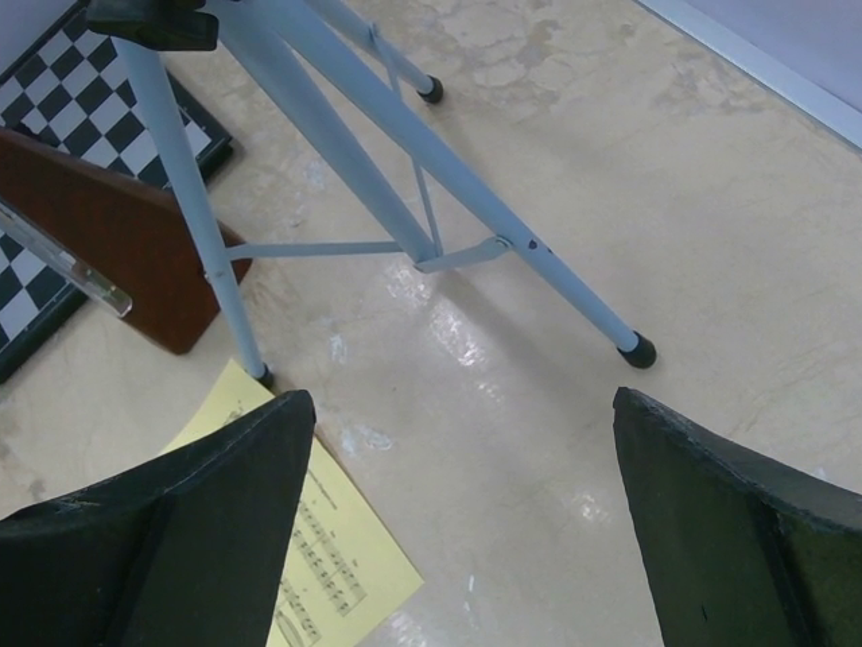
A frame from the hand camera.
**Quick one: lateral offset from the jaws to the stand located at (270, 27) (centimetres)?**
Maybe 6.2 cm left.

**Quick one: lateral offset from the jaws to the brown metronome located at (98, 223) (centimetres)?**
Maybe 23.5 cm left.

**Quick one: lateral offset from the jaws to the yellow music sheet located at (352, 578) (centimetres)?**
Maybe 7.3 cm left.

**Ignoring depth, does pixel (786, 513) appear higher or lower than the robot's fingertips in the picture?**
Pixel (786, 513) is lower in the picture.

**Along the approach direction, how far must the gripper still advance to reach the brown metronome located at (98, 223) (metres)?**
The brown metronome located at (98, 223) is 0.227 m ahead.

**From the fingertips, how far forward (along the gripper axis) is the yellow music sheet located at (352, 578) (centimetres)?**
Still 6.6 cm.

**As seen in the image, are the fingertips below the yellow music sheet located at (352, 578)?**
No.

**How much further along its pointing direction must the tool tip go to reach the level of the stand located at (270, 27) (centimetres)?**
Around 12.0 cm forward.

